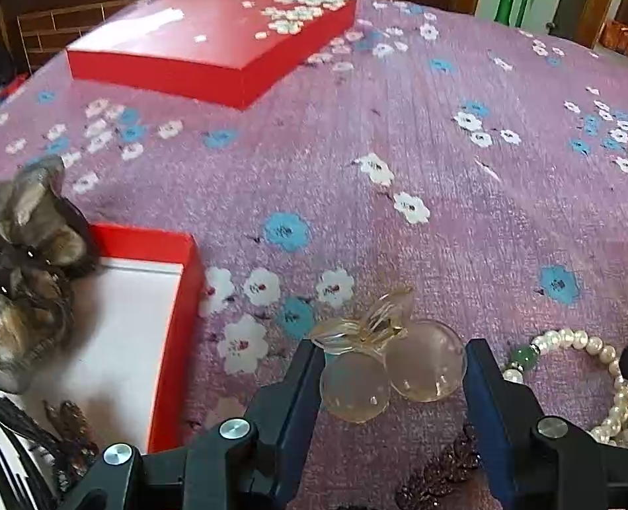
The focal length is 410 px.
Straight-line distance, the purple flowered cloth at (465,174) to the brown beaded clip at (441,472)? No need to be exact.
188 mm
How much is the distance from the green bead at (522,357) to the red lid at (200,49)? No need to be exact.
318 mm
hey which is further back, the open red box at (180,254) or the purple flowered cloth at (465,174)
the purple flowered cloth
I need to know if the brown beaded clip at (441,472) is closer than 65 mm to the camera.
no
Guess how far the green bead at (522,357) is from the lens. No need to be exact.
166 mm
